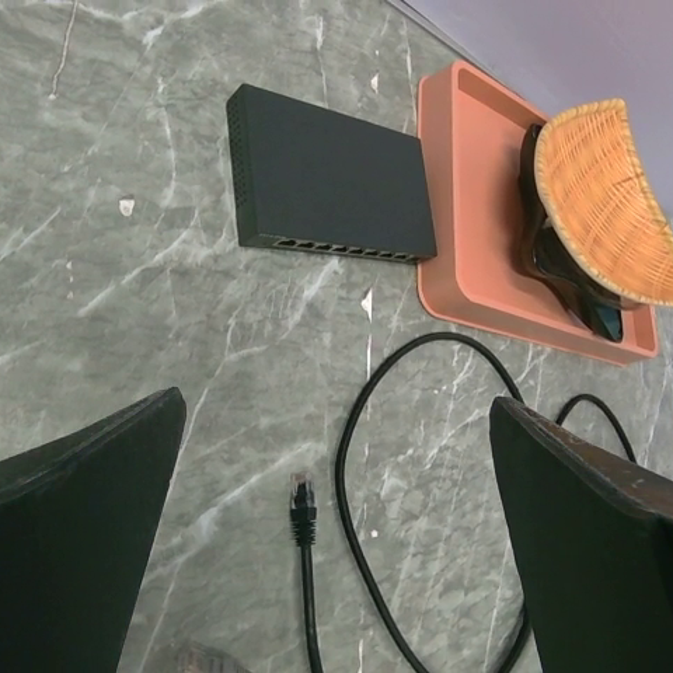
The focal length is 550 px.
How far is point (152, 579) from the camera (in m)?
0.278
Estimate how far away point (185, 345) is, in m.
0.313
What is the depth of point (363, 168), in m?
0.397
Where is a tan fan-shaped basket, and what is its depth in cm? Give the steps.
Pixel: (607, 218)
Edges: (565, 113), (654, 303)
Apparent span = sqrt((654 - 565)**2 + (303 - 113)**2) = 210 px
Real span ~ 19.5 cm
Distance = focal length * real span / apparent span = 550 * 19.5 / 210 = 51.1 cm
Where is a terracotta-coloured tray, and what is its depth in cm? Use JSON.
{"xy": [474, 122], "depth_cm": 51.3}
